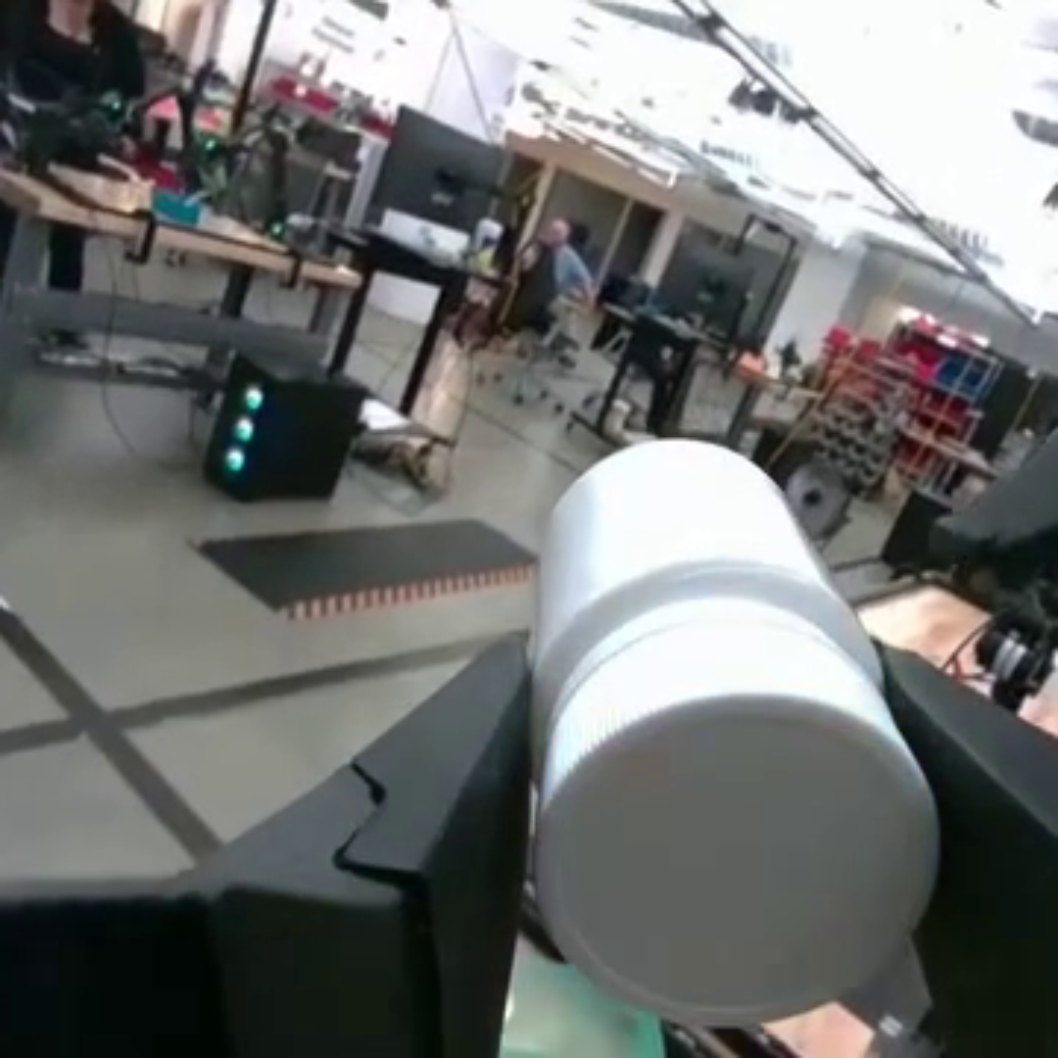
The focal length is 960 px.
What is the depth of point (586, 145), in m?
5.927
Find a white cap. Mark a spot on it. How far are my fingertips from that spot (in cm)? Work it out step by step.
Where the fingertips would meet: pixel (717, 703), depth ≈ 11.0 cm
White cap: pixel (736, 809), depth ≈ 8.2 cm
Forward = object depth - fingertip depth = 8.2 - 11.0 = -2.8 cm
Right of the fingertips ≈ -0.1 cm
Down from the fingertips ≈ 0.5 cm
Total distance = sqrt(forward^2 + right^2 + down^2) = sqrt((-2.8)^2 + (-0.1)^2 + 0.5^2) = 2.8 cm
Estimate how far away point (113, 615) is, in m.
2.569
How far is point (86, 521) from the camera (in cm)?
299.1
